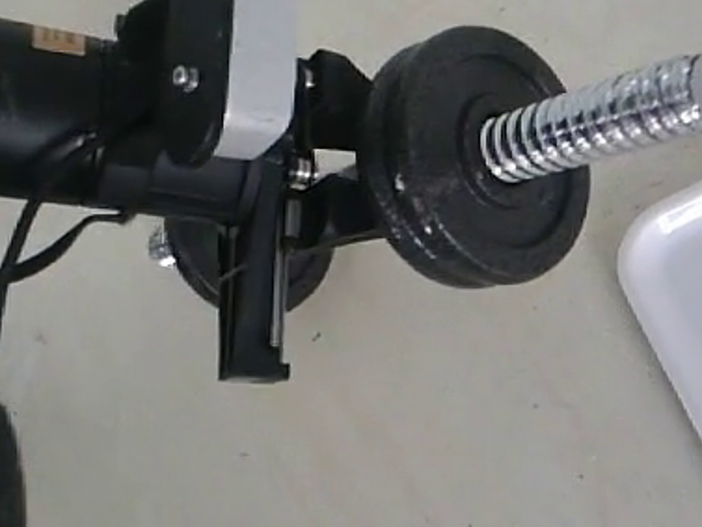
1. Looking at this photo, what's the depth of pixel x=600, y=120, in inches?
The depth is 9.4in.
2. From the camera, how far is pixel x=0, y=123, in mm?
It's about 270mm away.
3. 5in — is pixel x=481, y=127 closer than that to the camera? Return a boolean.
false
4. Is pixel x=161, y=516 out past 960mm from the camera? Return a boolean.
false
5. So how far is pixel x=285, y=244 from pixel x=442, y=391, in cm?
Roughly 17.2cm.
